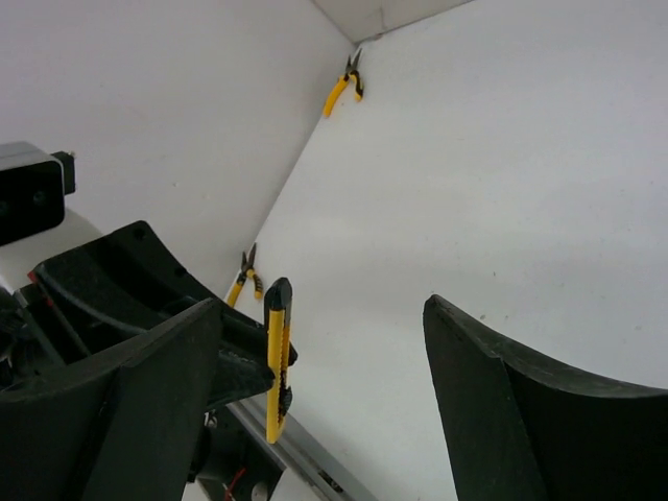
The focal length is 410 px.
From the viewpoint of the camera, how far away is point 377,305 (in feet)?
1.684

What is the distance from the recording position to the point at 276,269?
0.719 meters

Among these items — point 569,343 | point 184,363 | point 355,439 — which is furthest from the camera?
point 355,439

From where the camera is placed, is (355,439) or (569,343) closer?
(569,343)

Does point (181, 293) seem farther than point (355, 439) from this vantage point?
No

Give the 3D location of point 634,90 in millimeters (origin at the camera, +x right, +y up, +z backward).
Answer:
(289, 159, -396)

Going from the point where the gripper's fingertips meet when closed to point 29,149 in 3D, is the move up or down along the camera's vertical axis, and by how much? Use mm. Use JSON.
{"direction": "up", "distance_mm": 72}

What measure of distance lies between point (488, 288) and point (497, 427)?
0.353 meters

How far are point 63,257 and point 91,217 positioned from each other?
536mm

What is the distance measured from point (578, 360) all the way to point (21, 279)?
37.9 centimetres

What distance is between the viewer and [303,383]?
545mm

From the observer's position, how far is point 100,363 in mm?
88

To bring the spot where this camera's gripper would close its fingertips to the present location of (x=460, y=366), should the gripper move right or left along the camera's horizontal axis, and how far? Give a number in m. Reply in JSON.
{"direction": "right", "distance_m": 0.037}

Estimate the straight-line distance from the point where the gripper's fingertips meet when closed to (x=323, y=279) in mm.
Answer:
465

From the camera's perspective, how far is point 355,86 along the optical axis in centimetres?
80.8

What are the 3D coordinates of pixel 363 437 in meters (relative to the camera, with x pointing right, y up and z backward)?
(0.030, -0.198, -0.442)

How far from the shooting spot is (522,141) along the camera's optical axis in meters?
0.465

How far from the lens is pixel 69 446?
65 millimetres

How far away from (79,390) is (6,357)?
244mm

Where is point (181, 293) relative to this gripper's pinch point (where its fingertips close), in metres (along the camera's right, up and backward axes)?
(-0.076, -0.002, -0.067)

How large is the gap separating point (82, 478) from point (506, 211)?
1.446 feet

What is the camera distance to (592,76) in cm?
43.6

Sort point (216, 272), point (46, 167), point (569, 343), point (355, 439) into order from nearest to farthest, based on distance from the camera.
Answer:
point (46, 167) → point (569, 343) → point (355, 439) → point (216, 272)

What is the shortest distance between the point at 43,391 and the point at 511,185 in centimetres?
46.1

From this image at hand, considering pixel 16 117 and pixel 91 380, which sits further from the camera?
pixel 16 117

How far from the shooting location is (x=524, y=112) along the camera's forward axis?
1.576 ft

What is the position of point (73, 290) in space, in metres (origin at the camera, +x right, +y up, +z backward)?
(-0.122, -0.017, -0.190)
